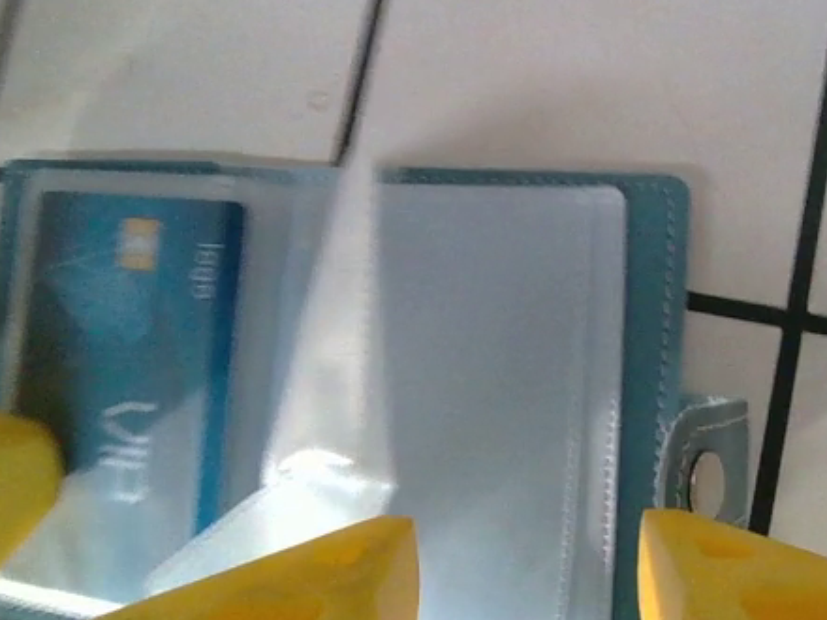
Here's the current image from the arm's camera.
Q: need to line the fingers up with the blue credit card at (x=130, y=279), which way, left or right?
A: left
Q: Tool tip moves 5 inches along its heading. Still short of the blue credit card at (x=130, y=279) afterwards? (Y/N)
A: N
